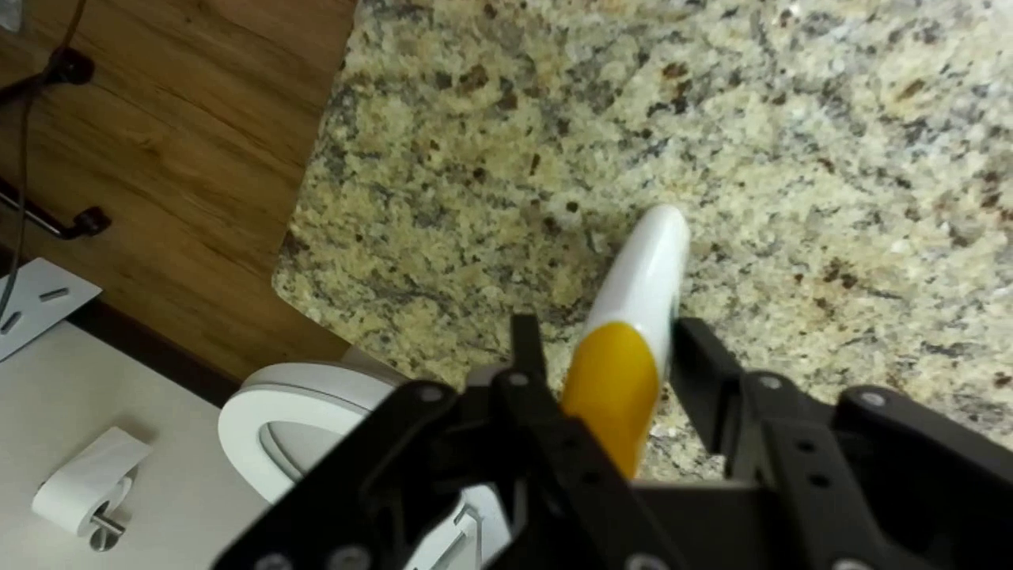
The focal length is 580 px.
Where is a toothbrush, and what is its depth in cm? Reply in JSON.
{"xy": [624, 347], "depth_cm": 14.7}
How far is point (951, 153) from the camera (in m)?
0.180
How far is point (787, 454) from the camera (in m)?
0.094
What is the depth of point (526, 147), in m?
0.210
